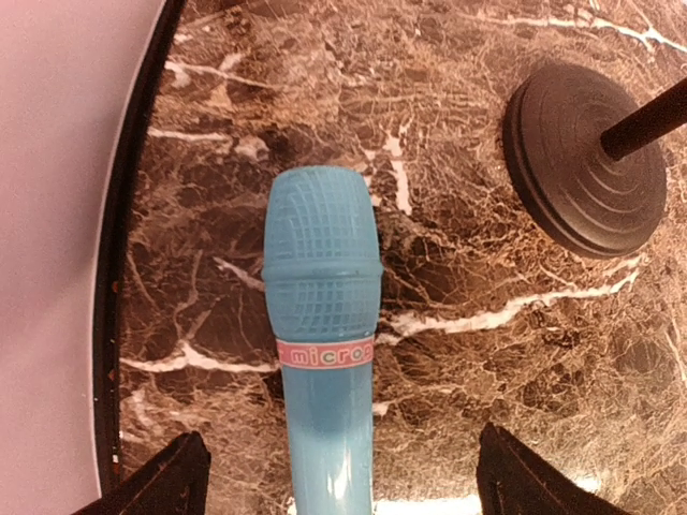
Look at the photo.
Horizontally, is the gripper to the left or right of the black stand at (x=587, y=179) in the frame?
Options: left | right
left
Compared with the black stand at (x=587, y=179), is the sky-blue plastic toy microphone at (x=323, y=267) down or up in the picture?
Options: up | down
down
Someone wants to drag the black stand at (x=587, y=179) to the sky-blue plastic toy microphone at (x=323, y=267). Do they drag it right or left in the picture?
Options: right | left
left
